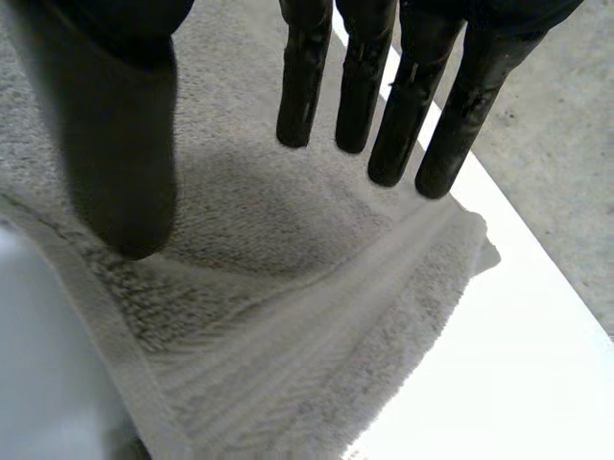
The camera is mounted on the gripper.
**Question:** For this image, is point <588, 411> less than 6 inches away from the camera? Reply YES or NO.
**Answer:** NO

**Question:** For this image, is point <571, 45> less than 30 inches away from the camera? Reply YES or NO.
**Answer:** YES

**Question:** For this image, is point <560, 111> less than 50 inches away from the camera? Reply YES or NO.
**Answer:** YES

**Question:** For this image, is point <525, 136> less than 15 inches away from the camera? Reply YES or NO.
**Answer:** NO

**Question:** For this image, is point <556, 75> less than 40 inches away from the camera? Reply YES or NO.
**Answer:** YES

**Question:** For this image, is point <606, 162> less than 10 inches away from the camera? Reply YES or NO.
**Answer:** NO

